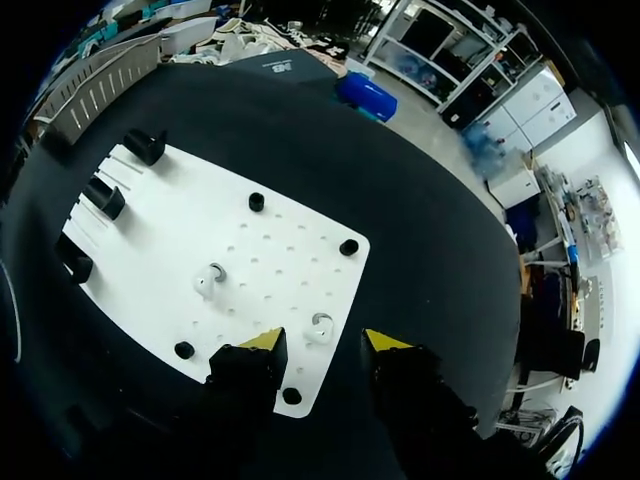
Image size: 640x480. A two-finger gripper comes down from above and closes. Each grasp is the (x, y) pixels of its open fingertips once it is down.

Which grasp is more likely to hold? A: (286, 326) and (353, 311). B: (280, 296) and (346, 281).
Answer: A

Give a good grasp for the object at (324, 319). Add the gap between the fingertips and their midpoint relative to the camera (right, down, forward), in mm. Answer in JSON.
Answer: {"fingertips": [[283, 324], [358, 316]], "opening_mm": 58, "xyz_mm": [-1, 50, 146]}

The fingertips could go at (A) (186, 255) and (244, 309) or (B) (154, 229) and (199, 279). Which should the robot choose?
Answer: A

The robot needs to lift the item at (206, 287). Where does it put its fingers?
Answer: [[192, 274], [236, 287]]

